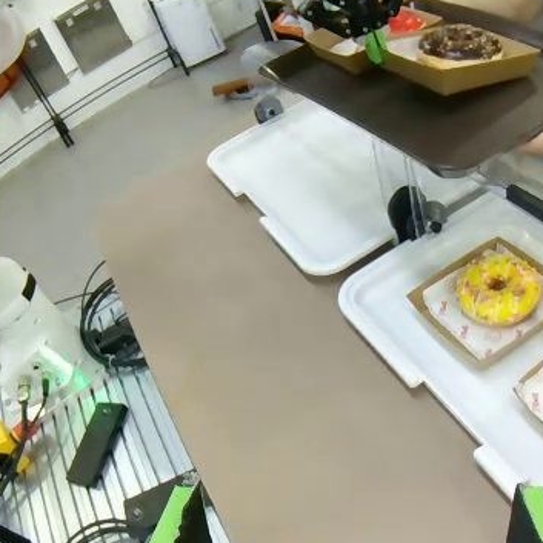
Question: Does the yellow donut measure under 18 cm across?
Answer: Yes

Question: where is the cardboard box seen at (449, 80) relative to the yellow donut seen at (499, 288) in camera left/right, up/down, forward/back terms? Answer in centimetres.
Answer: 7.3 to the left, 19.3 up, 11.1 back

